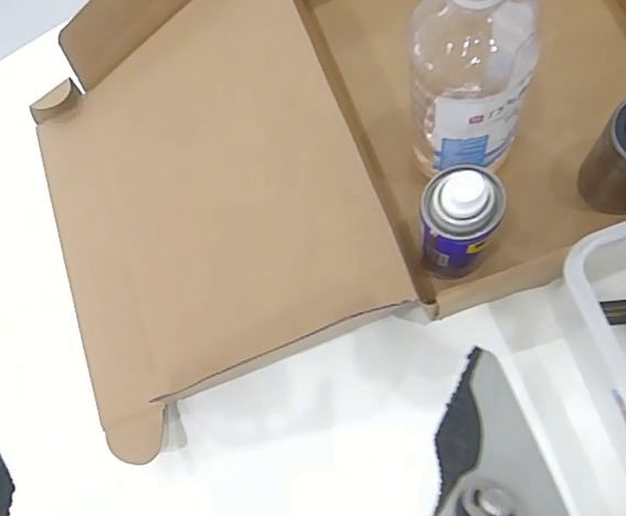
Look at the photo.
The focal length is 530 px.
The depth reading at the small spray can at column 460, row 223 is 308 mm.
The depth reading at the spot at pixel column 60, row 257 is 463 mm.
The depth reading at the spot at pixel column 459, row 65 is 290 mm.
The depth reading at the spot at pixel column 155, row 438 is 370 mm.
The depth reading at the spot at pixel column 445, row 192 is 306 mm.
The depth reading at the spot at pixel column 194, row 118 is 430 mm.
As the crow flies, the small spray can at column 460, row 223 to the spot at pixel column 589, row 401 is 161 mm.
